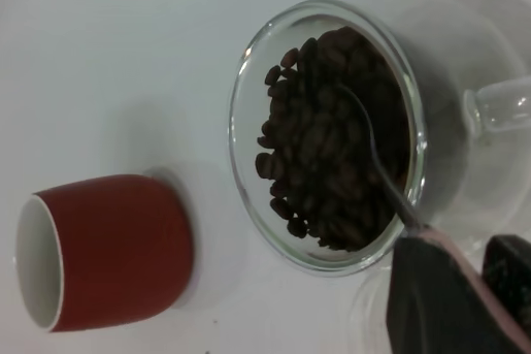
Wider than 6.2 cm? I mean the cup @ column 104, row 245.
yes

